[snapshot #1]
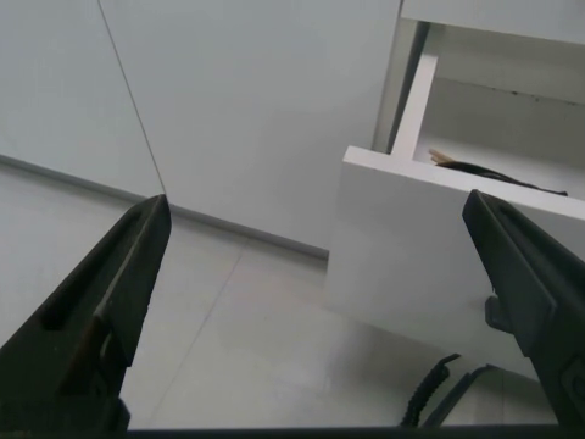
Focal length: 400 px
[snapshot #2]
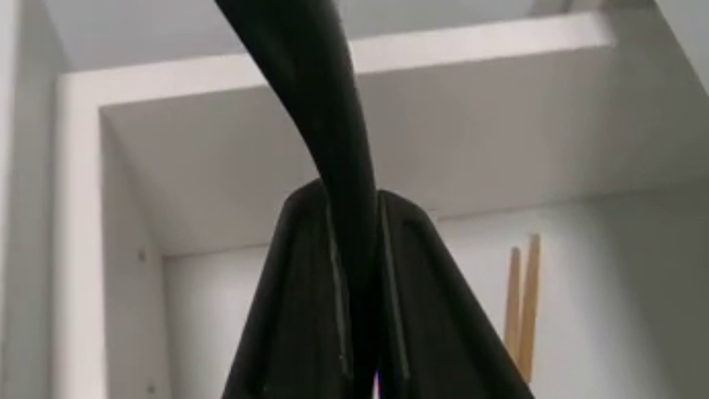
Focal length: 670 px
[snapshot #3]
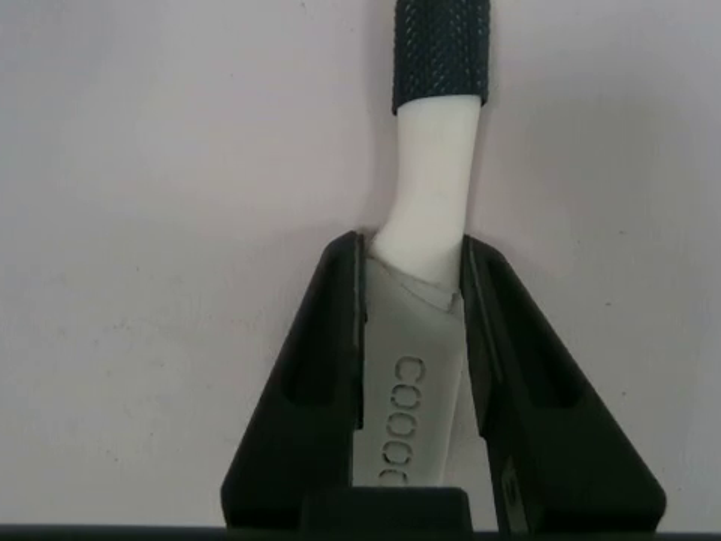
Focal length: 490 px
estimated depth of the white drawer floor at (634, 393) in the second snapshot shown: 346 mm
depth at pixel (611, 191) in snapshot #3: 141 mm
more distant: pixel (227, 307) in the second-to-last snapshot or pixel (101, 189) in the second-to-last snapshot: pixel (227, 307) in the second-to-last snapshot
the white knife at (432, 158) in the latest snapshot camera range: 120 mm
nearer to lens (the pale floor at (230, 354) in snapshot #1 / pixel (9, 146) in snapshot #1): the pale floor at (230, 354) in snapshot #1
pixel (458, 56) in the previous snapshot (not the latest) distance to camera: 281 mm
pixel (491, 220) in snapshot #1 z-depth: 115 mm
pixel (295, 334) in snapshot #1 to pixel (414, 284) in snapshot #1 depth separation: 419 mm
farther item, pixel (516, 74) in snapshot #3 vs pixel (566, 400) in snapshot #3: pixel (516, 74) in snapshot #3
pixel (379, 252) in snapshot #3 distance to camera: 125 mm
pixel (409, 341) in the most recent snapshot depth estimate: 123 mm
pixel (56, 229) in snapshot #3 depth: 138 mm
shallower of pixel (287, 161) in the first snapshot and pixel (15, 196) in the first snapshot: pixel (287, 161) in the first snapshot
